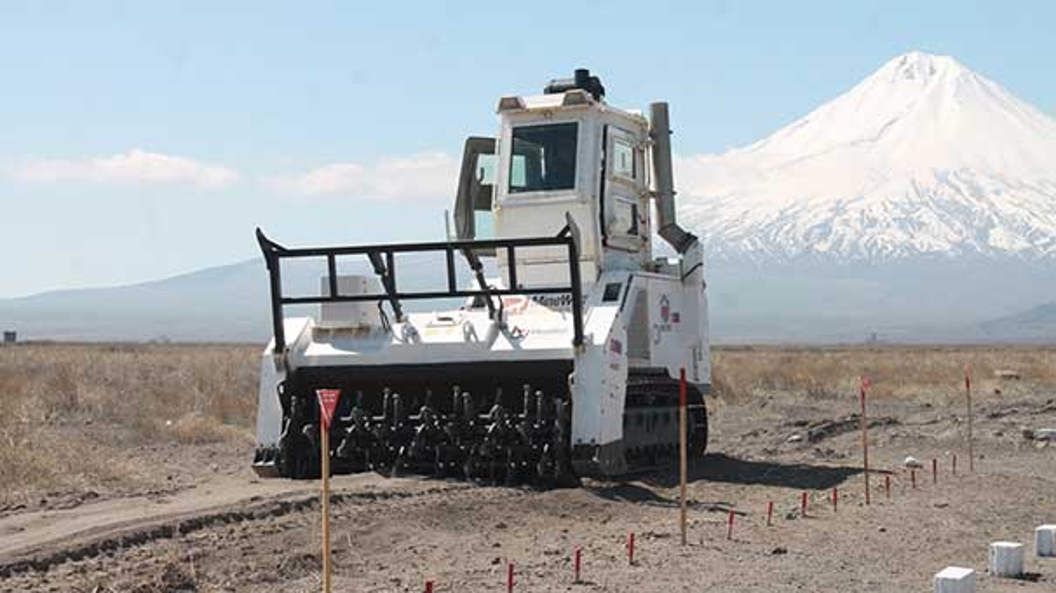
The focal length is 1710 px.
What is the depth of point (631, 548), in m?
13.562
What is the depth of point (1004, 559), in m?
13.328
